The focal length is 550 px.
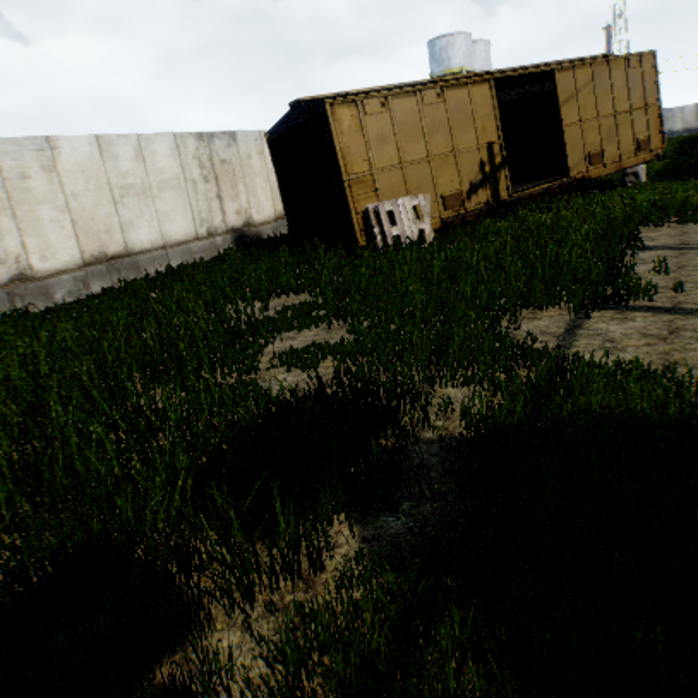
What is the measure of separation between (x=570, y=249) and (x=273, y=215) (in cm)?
1179

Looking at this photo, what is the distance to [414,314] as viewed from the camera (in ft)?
22.3

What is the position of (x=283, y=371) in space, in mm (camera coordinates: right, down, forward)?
(-737, 246, 6267)

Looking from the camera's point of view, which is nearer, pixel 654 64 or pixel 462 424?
pixel 462 424

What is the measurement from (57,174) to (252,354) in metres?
8.61

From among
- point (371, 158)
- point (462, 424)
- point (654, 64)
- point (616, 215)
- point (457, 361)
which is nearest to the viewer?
point (462, 424)

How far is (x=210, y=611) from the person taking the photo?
273 centimetres

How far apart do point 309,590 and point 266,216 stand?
1654cm

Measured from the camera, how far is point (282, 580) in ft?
9.91

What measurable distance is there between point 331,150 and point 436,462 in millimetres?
9547

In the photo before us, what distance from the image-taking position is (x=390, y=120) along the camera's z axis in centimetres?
1247

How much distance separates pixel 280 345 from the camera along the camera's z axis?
7263 millimetres

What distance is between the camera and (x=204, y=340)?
7.95 meters

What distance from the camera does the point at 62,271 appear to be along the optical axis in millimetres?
12431

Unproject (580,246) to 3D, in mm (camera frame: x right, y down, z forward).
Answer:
(3740, -1668, 8767)

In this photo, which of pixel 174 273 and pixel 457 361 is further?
pixel 174 273

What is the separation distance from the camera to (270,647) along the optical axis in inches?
95.9

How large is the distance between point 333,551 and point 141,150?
13642mm

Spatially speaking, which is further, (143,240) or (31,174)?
(143,240)

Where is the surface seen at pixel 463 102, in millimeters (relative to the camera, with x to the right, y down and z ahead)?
(2904, -6233, 13555)

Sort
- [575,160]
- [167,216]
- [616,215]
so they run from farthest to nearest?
[575,160], [167,216], [616,215]

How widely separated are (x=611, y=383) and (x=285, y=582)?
278 cm

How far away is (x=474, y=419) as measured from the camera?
14.6ft
